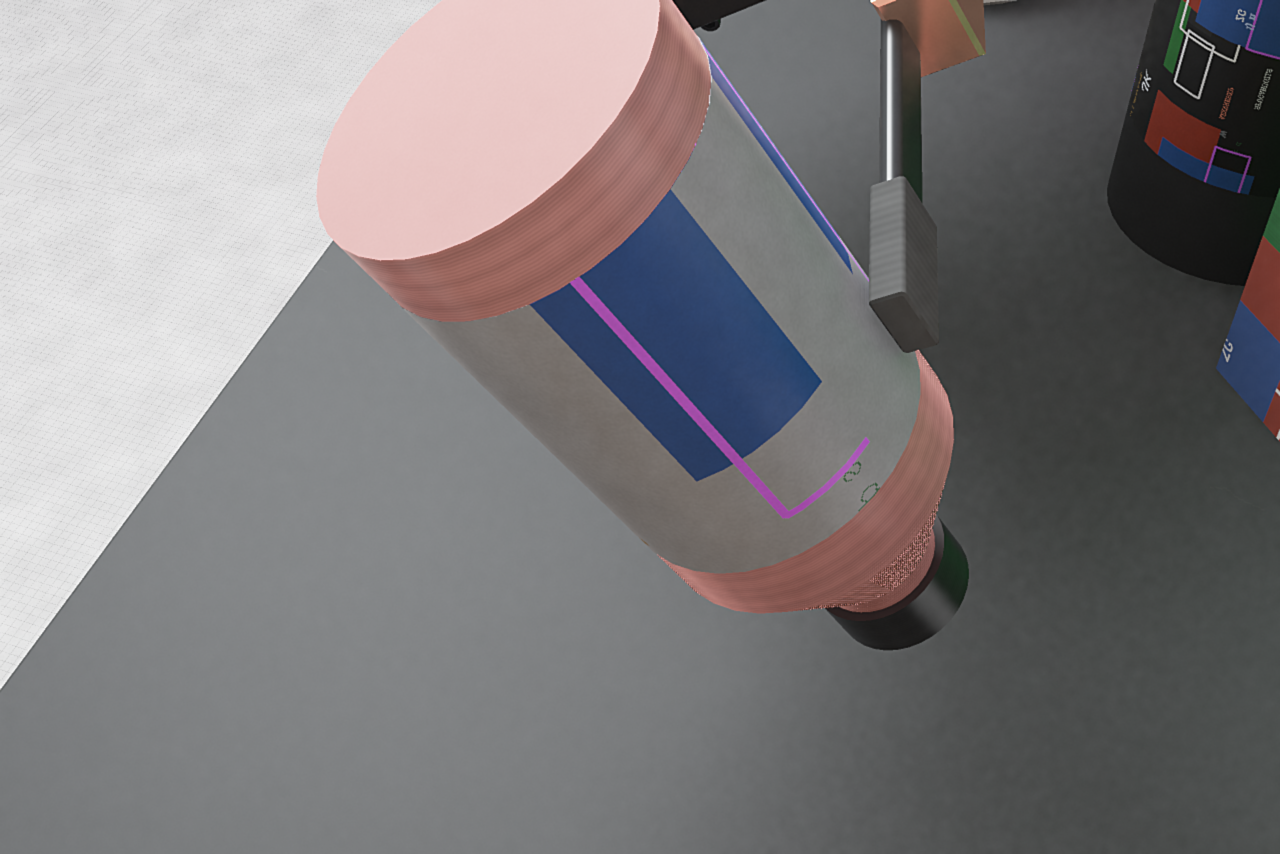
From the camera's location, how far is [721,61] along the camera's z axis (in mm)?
692

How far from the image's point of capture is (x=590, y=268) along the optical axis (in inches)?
9.47

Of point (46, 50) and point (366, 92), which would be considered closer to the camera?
point (366, 92)

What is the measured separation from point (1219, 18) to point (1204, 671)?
20.8 centimetres

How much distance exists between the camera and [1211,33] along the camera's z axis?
543 millimetres

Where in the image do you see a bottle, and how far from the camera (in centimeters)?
[653,303], 24.8 centimeters

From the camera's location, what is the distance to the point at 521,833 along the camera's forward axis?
0.45 metres

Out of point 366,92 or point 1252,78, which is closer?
point 366,92

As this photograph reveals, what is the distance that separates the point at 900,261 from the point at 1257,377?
306 millimetres

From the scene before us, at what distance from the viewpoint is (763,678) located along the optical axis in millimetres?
485

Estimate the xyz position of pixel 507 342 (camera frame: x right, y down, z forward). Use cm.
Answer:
(-2.0, -1.3, 25.1)

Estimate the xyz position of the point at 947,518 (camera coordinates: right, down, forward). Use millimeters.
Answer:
(96, 28, 526)

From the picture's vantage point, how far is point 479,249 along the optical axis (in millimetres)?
235

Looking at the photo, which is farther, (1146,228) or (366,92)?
(1146,228)

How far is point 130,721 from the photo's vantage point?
47.5cm

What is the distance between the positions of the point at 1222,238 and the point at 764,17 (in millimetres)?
224

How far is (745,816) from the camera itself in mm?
455

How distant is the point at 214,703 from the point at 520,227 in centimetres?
28.7
